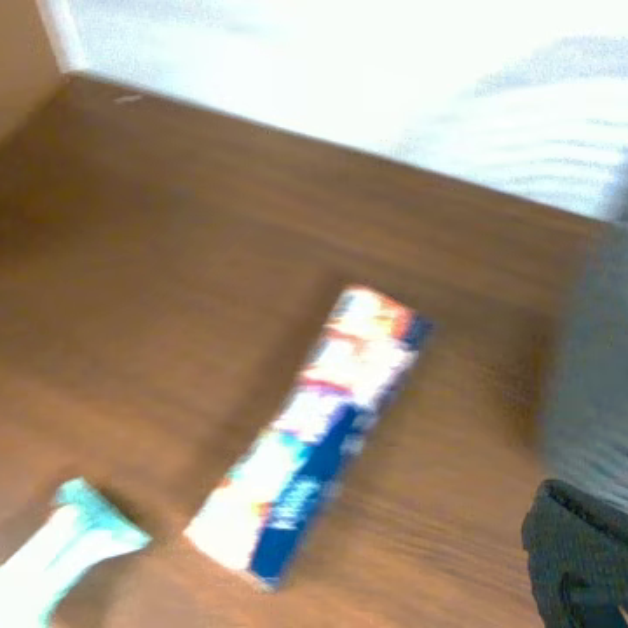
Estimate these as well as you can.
Toward which side of the picture must the teal wipes packet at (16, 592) be pushed to come into line with the gripper?
right

Seen in the photo, is the long Kleenex tissue pack positioned left or right of the teal wipes packet?
right

